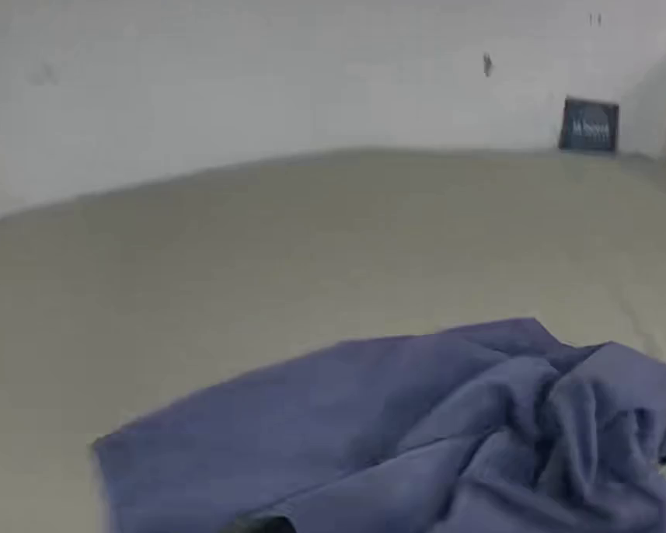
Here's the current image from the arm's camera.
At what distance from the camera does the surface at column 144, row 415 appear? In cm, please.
Approximately 30 cm.
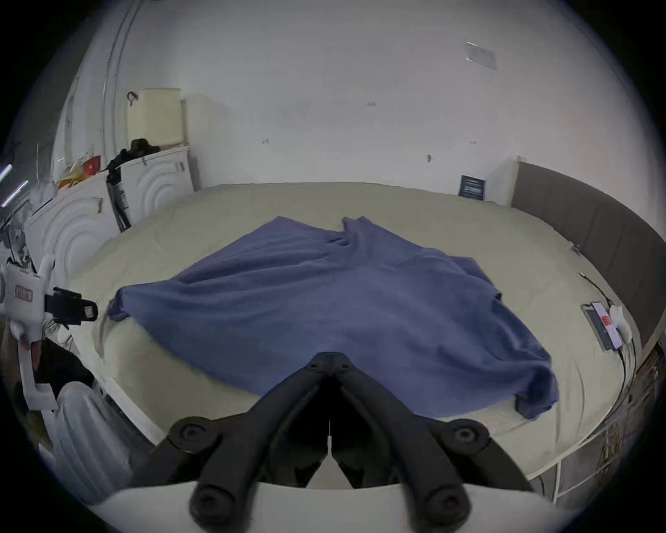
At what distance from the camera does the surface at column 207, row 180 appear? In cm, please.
Approximately 121 cm.
